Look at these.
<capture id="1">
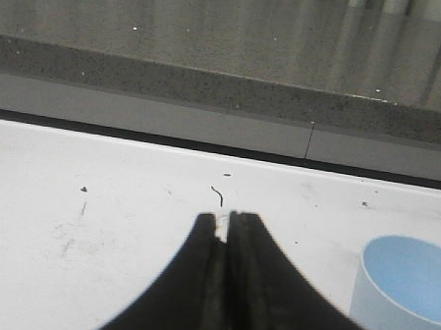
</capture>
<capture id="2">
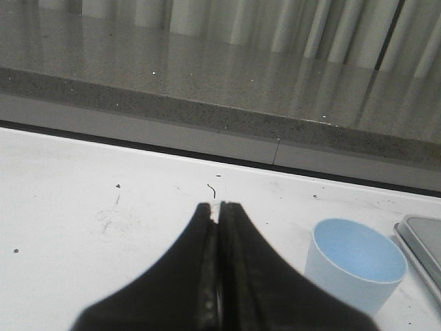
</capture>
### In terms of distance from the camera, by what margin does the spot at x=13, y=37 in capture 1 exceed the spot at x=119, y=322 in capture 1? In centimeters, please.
42.6 centimeters.

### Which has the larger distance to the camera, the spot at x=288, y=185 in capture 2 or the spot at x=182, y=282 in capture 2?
The spot at x=288, y=185 in capture 2.

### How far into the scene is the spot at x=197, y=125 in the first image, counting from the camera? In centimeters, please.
54.2 centimeters.

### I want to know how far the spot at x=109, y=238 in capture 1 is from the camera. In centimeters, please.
39.5 centimeters.

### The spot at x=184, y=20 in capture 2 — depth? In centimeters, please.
106.0 centimeters.

